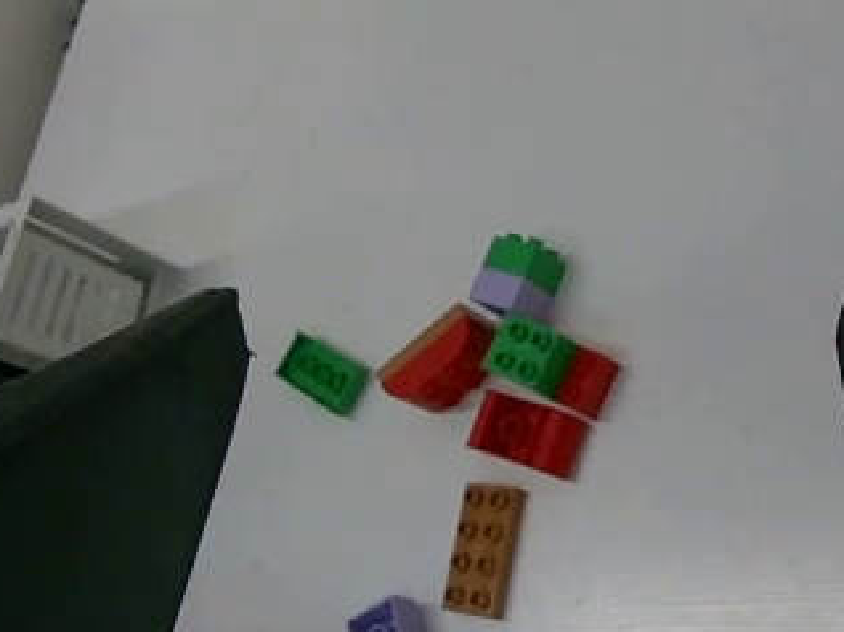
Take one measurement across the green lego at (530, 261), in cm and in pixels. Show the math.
Actual size ≈ 4.2 cm
Endpoints: (493, 246), (564, 275)
Size in the image = √((564 − 493)² + (275 − 246)²) = 77 px
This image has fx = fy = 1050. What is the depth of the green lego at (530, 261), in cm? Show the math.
Distance from the camera = focal length × actual size ÷ size in the image = 1050 × 4.2 ÷ 77 = 57.3 cm
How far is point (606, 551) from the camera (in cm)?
49.6
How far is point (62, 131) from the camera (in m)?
0.949
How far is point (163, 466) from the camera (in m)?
0.121
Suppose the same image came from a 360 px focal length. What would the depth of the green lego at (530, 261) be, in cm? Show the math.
Distance from the camera = focal length × actual size ÷ size in the image = 360 × 4.2 ÷ 77 = 19.6 cm
